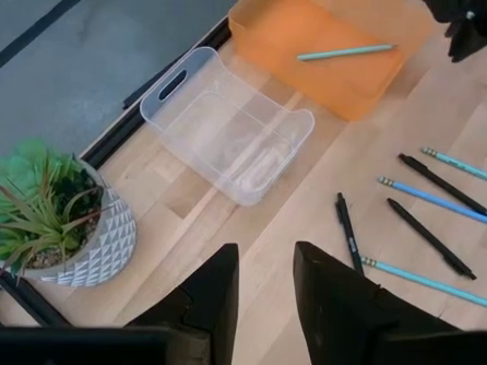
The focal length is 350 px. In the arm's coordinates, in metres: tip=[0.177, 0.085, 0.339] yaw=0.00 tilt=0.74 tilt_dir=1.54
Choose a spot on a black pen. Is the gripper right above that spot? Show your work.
Black pen: pixel (451, 258)
Spot straight below the gripper: (233, 323)
Error right in the picture ≈ 0.284 m
Error up in the picture ≈ 0.078 m
Picture right, in the arm's axes = (cos(yaw), sin(yaw)) = (cos(0.00), sin(0.00)) = (1.000, 0.000)
Picture up, in the arm's axes = (-sin(yaw), cos(yaw)) = (0.000, 1.000)
Move = error right * picture right + error up * picture up = 0.284 * (1.000, 0.000) + 0.078 * (0.000, 1.000) = (0.284, 0.078) m
Goal = tip + move = (0.177, 0.085) + (0.284, 0.078) = (0.461, 0.163) m
Length of the move = sqrt(0.284^2 + 0.078^2) = 0.295 m
Lined up (within 0.02 m)? 0.295 >= 0.02, so no
